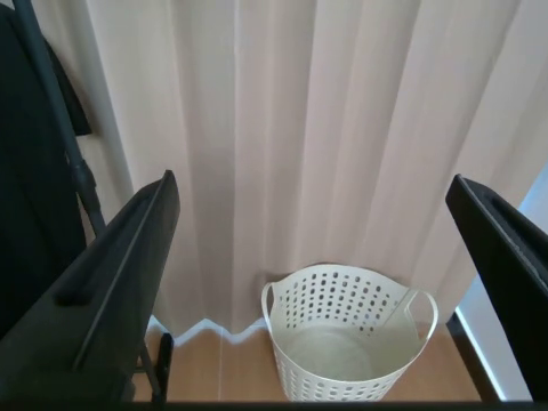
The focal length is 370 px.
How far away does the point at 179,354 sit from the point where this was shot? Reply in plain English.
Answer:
The camera sees the point at 179,354 at a depth of 127.8 cm.
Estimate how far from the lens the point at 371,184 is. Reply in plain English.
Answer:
From the viewpoint of this photo, the point at 371,184 is 91.4 cm away.
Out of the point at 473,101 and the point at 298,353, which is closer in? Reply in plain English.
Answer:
Comparing how far the point at 473,101 and the point at 298,353 are from the camera, the nearer is the point at 473,101.
